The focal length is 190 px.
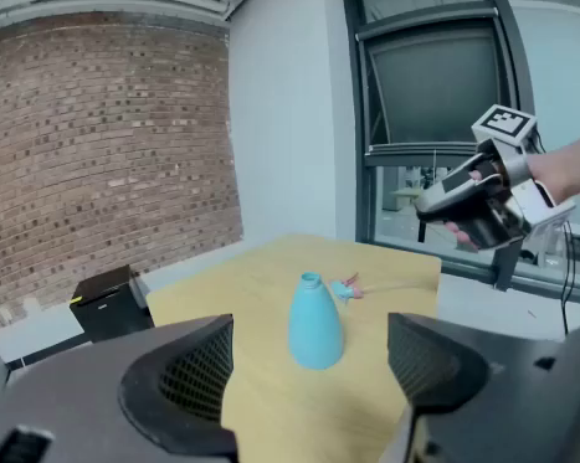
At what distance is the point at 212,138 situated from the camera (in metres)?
1.562

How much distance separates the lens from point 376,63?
0.915 metres

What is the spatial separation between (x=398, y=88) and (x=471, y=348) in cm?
148.0

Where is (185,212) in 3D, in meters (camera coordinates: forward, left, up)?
(1.538, 0.903, 0.154)

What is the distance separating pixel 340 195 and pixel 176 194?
131.6 centimetres

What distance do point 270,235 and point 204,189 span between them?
28.59 inches

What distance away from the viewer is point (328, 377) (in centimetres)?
22.3

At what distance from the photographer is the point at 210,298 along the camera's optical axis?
17.29 inches

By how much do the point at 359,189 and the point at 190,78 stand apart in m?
1.704

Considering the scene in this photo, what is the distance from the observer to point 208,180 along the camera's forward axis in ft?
5.319

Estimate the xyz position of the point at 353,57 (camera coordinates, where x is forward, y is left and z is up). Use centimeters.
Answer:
(87.2, -36.8, 110.1)

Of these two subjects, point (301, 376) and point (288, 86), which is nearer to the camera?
point (301, 376)

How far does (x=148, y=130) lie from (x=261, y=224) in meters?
1.202

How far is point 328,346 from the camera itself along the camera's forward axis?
232 mm

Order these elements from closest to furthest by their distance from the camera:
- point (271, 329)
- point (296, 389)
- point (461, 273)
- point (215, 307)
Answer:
point (296, 389)
point (271, 329)
point (215, 307)
point (461, 273)

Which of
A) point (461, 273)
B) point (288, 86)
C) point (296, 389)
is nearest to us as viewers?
point (296, 389)

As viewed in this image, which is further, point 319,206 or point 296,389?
point 319,206

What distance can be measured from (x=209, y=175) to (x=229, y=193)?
255mm

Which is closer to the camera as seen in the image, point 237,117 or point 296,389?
point 296,389

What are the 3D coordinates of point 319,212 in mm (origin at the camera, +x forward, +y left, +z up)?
(1114, -178, 112)

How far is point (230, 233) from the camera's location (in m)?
1.872

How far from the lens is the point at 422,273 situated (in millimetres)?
404

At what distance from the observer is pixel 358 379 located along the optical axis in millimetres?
211
